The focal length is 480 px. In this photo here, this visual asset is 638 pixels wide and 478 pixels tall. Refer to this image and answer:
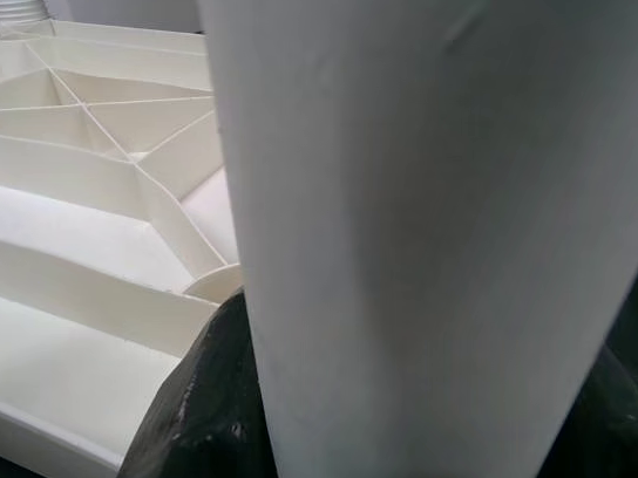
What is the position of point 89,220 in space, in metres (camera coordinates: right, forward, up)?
(-0.120, 0.256, 0.010)

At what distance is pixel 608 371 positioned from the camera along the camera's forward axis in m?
0.059

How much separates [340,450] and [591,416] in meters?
0.030

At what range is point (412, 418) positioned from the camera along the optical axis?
0.051 metres

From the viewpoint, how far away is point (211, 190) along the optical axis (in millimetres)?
285

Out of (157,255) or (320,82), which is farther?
(157,255)

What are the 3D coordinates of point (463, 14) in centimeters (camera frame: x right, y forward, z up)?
(1.2, 3.9, 1.8)

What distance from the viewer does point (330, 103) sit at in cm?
4.4

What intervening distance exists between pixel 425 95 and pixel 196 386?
0.044 m

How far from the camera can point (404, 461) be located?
53 mm

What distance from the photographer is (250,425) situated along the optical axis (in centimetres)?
5.8

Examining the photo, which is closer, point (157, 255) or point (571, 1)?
point (571, 1)

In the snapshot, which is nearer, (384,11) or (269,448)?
(384,11)

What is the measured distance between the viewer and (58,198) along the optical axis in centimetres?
27.6

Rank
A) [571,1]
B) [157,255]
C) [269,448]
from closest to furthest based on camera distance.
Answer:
1. [571,1]
2. [269,448]
3. [157,255]

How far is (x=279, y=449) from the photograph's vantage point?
0.198 ft

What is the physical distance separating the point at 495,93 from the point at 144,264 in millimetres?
208

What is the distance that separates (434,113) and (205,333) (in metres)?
0.045

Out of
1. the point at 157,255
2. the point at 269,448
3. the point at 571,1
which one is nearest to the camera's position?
the point at 571,1

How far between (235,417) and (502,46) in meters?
0.048

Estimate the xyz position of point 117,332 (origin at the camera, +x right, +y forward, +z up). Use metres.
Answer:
(-0.076, 0.185, -0.035)

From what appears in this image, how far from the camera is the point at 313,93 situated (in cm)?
4.4
